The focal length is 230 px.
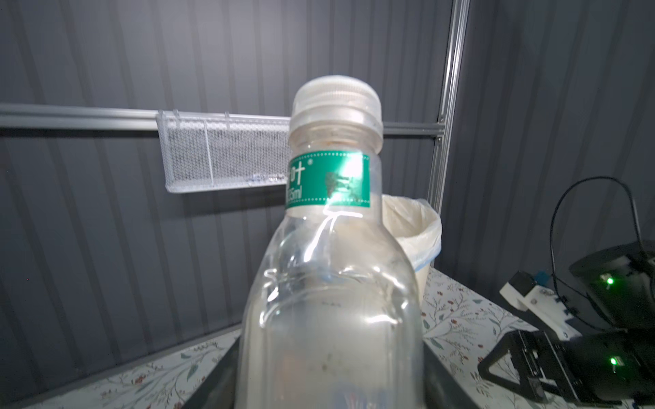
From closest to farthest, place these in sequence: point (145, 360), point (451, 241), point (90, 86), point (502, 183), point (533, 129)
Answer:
point (90, 86)
point (145, 360)
point (533, 129)
point (502, 183)
point (451, 241)

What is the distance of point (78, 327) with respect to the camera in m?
0.45

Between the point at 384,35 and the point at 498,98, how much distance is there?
0.35m

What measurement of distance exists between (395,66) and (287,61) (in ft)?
1.02

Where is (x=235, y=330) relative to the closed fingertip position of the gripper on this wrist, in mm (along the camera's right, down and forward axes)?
(-228, 241, 477)

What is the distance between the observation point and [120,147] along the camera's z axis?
0.41 meters

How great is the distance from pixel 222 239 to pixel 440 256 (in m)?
0.75

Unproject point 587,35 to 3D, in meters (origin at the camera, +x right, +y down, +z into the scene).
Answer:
(0.532, -0.323, 0.470)

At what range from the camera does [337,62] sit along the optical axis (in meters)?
0.56

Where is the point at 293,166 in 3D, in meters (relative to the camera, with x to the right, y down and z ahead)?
(-0.014, -0.015, 0.095)

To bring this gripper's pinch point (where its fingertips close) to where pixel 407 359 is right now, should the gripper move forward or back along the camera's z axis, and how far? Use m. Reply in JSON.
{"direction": "back", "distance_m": 0.029}

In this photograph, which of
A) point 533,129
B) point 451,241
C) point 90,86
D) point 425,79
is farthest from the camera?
point 451,241

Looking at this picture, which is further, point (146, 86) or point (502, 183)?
point (502, 183)

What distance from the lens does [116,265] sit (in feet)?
1.48

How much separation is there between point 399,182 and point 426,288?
322 mm

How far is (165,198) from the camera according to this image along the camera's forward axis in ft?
1.52

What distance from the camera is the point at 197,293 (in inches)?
21.21

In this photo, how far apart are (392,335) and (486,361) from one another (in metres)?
0.36

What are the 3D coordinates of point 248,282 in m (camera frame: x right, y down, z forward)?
(-0.204, 0.188, 0.593)

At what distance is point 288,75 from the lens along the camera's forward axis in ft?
1.68

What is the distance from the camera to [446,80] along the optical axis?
72.2cm

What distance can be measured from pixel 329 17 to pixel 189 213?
0.51 metres

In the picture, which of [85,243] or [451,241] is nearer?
[85,243]

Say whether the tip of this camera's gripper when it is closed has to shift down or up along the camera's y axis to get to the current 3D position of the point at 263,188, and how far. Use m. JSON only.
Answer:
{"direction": "up", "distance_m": 0.087}

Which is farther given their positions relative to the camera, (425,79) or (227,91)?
(425,79)

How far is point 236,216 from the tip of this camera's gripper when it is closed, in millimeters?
493

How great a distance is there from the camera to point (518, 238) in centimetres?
62.7
